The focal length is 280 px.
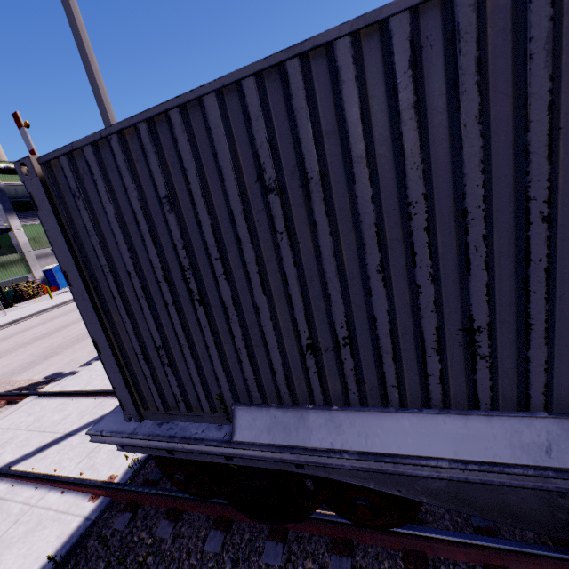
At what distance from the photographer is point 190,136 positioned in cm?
192

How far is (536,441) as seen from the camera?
1.73 meters

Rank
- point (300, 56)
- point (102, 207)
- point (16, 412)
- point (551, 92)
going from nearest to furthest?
point (551, 92)
point (300, 56)
point (102, 207)
point (16, 412)

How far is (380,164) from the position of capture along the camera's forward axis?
1.65 metres

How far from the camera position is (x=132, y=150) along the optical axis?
2107 mm

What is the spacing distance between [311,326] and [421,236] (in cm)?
95

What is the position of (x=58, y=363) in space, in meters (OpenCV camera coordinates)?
(-8.25, 2.87, 10.38)

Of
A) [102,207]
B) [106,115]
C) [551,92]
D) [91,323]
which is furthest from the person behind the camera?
[106,115]

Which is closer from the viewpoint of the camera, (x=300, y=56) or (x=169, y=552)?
(x=300, y=56)

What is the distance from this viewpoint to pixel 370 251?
1.79m

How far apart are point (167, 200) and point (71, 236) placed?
112 centimetres

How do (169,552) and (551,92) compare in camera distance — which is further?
(169,552)

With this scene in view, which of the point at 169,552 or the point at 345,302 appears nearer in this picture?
the point at 345,302

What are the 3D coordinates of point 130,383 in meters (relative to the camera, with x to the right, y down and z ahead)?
(-1.58, 1.02, 2.92)

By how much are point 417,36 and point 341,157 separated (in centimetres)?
64

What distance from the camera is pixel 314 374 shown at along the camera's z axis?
86.9 inches

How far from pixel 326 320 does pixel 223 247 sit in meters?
0.93

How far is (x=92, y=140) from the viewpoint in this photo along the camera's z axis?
7.03 feet

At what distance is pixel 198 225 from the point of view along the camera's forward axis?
2121 millimetres

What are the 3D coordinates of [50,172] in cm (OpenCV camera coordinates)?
(-197, -94, 239)

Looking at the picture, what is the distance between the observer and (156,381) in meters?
2.81

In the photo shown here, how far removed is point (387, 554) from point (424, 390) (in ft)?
6.26

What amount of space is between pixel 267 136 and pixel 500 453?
8.05 feet
